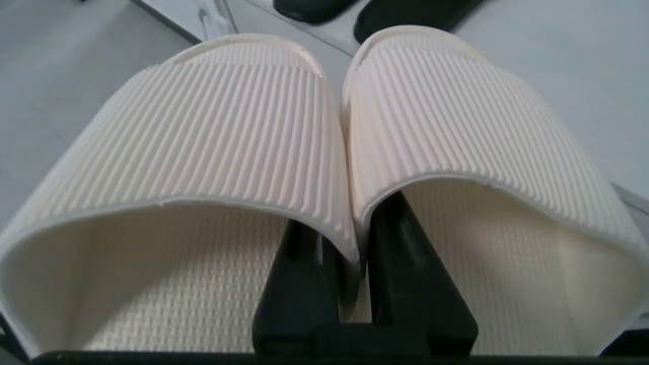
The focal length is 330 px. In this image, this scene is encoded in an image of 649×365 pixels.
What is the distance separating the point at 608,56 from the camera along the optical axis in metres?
0.254

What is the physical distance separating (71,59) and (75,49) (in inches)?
2.71

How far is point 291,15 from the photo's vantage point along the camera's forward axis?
1.085 ft

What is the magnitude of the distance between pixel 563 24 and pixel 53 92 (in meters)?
1.967

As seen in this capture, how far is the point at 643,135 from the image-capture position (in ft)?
0.715

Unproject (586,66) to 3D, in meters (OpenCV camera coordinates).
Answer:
(0.202, -0.089, 0.250)

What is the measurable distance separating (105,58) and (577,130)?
1925 millimetres

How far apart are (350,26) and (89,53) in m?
1.838

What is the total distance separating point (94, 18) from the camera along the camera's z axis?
5.691 feet

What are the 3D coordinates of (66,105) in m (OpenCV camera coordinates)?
(-1.171, -0.347, 1.490)

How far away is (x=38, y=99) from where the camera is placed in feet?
5.043

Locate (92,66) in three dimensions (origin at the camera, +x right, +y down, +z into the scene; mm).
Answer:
(-1112, -558, 1577)

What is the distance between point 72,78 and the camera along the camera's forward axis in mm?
1563

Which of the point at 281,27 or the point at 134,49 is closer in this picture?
the point at 281,27

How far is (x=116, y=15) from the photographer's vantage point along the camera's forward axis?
1721mm

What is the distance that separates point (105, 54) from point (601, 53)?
6.336 feet

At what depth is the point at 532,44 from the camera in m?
0.265

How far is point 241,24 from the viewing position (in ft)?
3.616

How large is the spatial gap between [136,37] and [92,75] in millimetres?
281

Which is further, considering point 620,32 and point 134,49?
point 134,49

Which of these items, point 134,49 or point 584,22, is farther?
point 134,49
